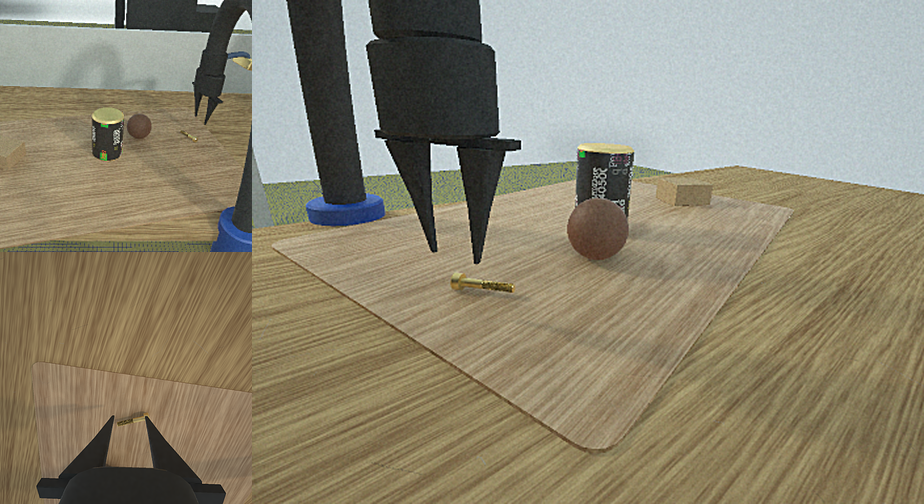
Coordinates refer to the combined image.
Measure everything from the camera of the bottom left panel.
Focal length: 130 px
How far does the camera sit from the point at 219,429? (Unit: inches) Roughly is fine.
9
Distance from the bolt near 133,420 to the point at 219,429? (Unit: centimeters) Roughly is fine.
15
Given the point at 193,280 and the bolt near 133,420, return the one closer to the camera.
point at 193,280
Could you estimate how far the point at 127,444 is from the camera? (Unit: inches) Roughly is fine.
9
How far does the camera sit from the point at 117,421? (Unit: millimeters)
223
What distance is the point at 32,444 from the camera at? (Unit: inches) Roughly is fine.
10
